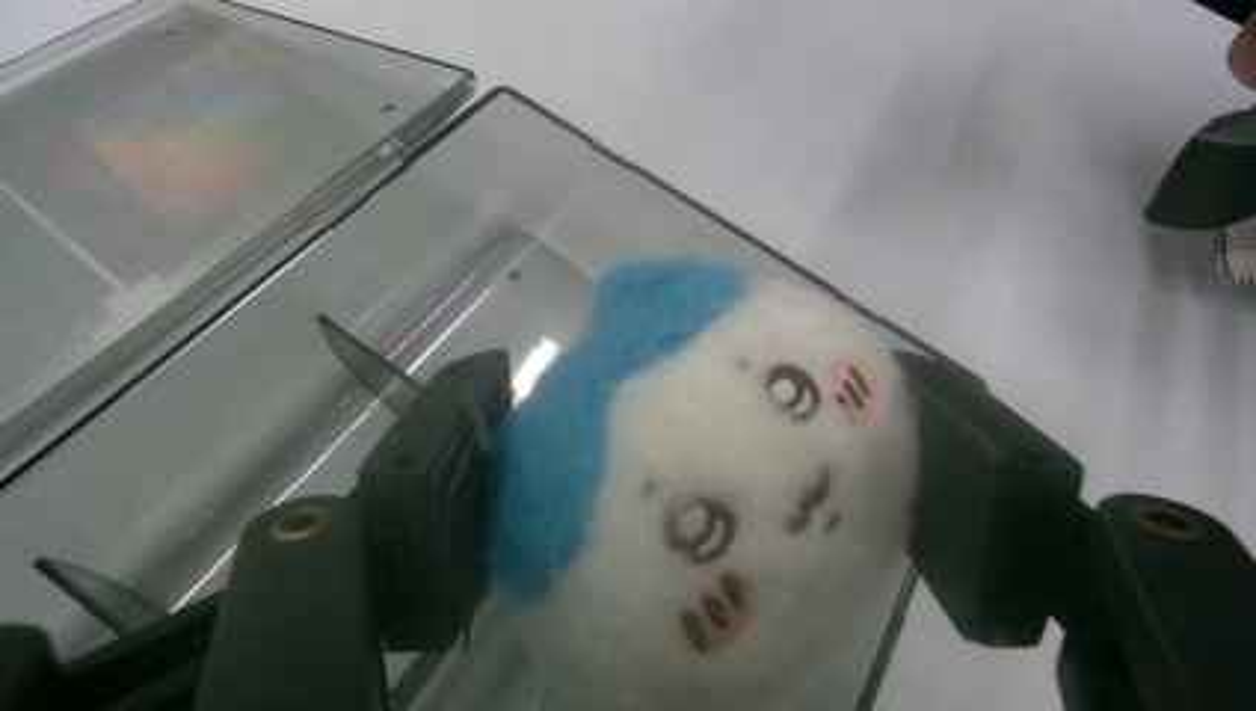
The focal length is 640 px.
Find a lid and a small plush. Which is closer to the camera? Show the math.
Lid: at (205, 122), depth ≈ 17.5 cm
Small plush: at (703, 484), depth ≈ 6.3 cm
Compare the depths: 6.3 < 17.5
Closer: small plush
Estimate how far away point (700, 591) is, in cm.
6.2
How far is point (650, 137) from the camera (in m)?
0.203
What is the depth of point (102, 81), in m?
0.174
